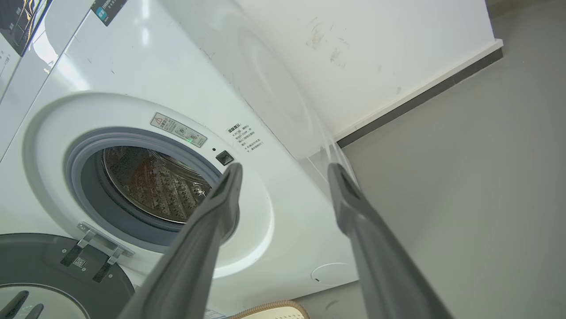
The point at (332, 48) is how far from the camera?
About 30.4 in from the camera.

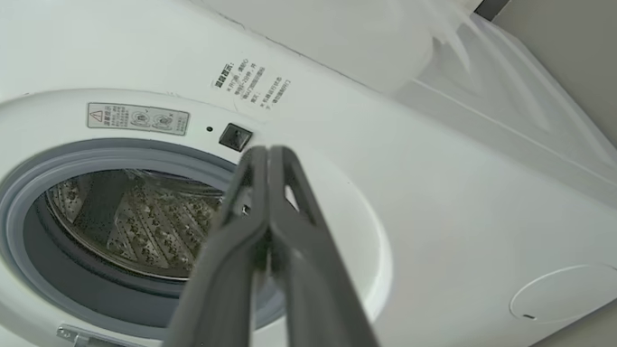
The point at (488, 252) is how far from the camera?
About 17.7 in from the camera.

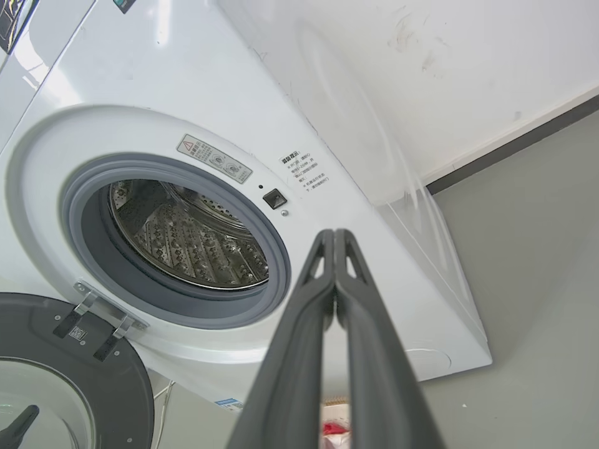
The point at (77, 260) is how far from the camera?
About 20.6 in from the camera.

